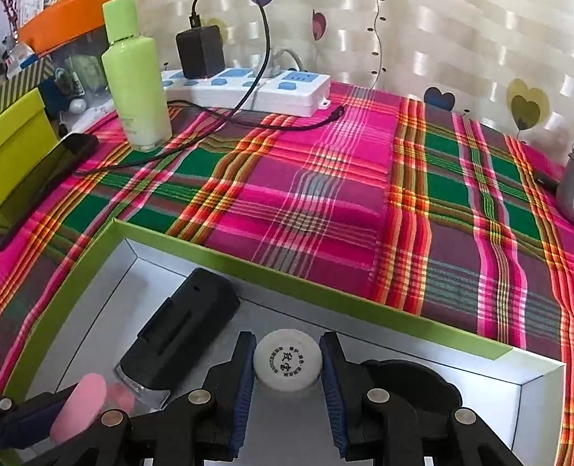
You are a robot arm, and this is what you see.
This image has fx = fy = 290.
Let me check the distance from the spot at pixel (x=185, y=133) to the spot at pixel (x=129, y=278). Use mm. 170 mm
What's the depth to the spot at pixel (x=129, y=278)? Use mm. 153 mm
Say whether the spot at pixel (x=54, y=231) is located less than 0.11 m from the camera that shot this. No
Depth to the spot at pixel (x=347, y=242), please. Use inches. 6.6 in
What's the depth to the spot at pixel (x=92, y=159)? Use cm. 25.3 cm
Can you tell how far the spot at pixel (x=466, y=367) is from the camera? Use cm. 10.5 cm
